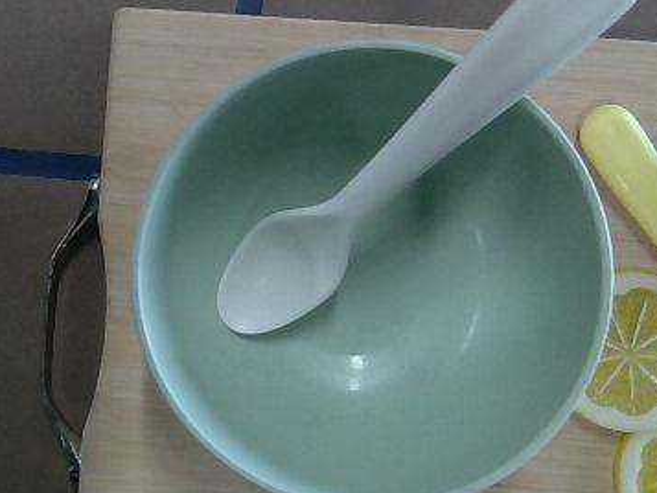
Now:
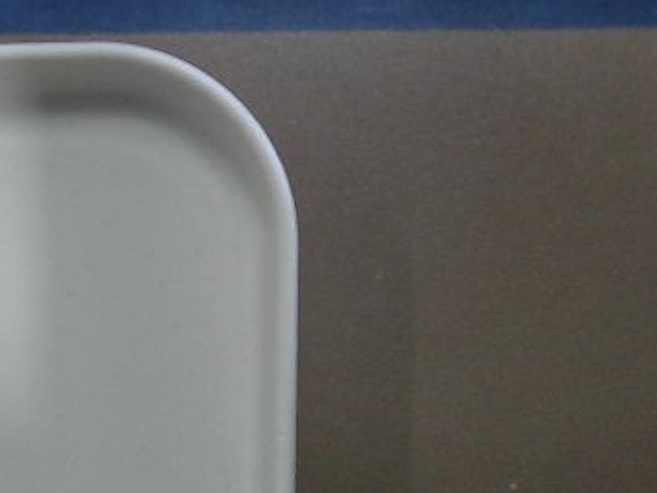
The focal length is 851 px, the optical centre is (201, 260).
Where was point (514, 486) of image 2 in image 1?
out of view
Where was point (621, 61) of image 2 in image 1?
[34, 190]
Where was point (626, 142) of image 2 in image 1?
[33, 229]
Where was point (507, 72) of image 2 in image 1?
out of view
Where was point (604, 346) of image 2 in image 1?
[15, 322]
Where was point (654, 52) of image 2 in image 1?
[49, 188]
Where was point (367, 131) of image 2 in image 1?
out of view
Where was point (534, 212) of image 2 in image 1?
out of view
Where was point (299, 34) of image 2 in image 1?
out of view
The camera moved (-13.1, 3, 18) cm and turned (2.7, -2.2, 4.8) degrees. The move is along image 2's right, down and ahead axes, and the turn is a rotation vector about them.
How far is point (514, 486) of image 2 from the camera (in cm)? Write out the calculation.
Match in image 1: out of view, so can't triangulate
Estimated depth ≈ 15.6 cm
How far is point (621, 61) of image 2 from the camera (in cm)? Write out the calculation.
Match in image 1: (34, 190)
Lens distortion: small
With the camera's turn undone = (34, 190) rotated by (-2.7, 2.2, -4.8) degrees = (64, 243)
Shift in x = 64 - 621 = -557 px
Pixels from centre = 64 - 201 = -137 px
Depth = (focal length * move right - pixels from centre * move ahead) / shift = (851 * (-13.1) - (-137) * 18) / (-557) = (-11148.1 - (-2466)) / (-557) = -8682.1 / (-557) = 15.6 cm
